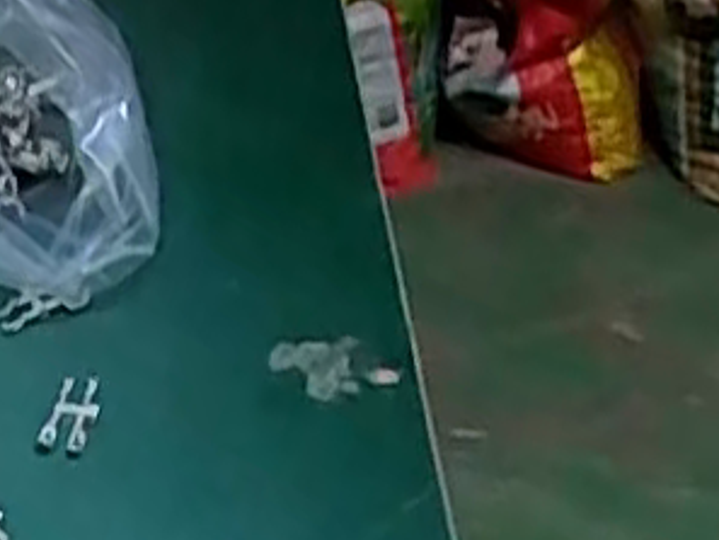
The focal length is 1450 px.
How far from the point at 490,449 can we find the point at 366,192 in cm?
93.7

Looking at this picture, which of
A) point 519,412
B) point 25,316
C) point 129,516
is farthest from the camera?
point 519,412

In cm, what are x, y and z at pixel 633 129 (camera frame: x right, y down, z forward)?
(35.0, -18.1, 190.9)

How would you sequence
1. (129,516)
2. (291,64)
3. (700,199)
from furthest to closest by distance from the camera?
(700,199) > (291,64) > (129,516)

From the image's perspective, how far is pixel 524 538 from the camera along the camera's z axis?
141.0 centimetres

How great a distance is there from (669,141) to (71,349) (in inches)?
61.46

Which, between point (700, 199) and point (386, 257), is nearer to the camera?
point (386, 257)

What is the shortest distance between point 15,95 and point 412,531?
9.72 inches

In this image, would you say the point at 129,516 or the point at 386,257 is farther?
the point at 386,257

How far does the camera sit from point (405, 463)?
0.491 m

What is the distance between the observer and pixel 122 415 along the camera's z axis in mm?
491

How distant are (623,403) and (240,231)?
109.4 centimetres

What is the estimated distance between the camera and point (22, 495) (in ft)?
1.493

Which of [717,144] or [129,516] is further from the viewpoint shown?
[717,144]

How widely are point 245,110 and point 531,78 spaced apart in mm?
1236

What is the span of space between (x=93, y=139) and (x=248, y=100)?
5.08 inches

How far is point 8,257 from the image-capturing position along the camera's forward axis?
1.707ft

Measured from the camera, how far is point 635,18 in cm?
186.5

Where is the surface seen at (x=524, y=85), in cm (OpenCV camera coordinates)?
(20.6, -23.2, 185.3)

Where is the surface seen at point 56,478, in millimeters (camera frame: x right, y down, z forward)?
(-99, 68, 468)

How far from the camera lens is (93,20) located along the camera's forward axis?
21.22 inches

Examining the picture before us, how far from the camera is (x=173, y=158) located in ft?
2.010

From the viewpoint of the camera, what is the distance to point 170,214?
56.1 cm
